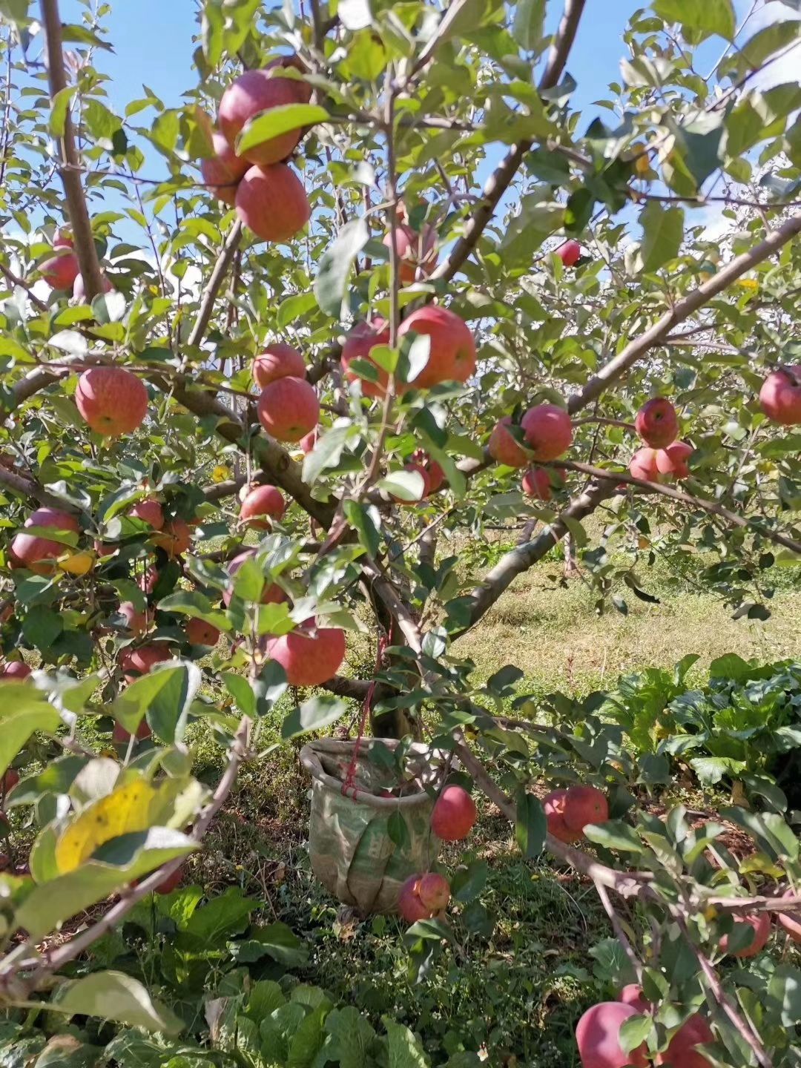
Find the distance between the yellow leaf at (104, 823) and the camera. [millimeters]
517
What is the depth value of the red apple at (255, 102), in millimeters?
790
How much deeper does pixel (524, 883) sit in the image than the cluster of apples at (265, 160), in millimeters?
1142
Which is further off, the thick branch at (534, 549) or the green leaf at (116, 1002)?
thick branch
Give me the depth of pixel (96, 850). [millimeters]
512
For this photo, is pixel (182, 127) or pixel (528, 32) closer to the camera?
pixel (528, 32)
